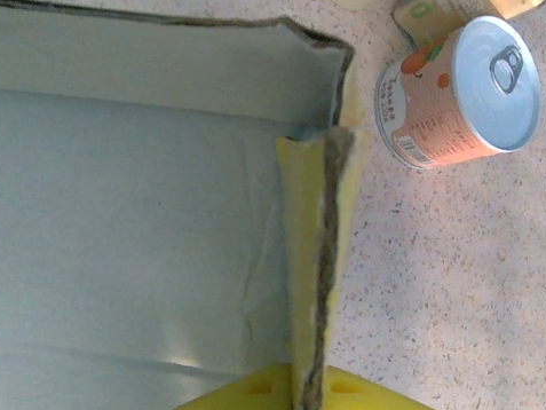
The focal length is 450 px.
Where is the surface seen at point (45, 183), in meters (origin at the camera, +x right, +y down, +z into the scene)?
(-0.083, -0.008, 0.168)

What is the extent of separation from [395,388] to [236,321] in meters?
0.141

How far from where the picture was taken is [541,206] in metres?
0.358

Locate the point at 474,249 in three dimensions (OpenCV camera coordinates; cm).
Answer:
(14.4, 3.2, 31.2)

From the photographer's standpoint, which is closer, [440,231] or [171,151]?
[171,151]

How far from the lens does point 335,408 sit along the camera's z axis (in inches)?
2.74

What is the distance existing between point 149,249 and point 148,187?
2.4cm

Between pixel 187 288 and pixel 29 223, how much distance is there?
0.062 m

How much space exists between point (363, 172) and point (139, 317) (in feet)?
0.510

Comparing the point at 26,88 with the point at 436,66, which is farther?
the point at 436,66

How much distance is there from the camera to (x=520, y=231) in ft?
1.115

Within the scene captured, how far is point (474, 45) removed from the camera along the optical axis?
0.770 feet

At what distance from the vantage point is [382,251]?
27.1cm

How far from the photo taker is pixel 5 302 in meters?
0.164

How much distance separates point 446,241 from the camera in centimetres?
29.9

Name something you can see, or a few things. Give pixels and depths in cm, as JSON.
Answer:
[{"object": "can", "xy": [460, 93], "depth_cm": 22.6}, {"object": "grey box panel", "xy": [100, 196], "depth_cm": 17.2}]

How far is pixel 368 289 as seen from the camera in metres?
0.263

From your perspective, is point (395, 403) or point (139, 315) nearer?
point (395, 403)
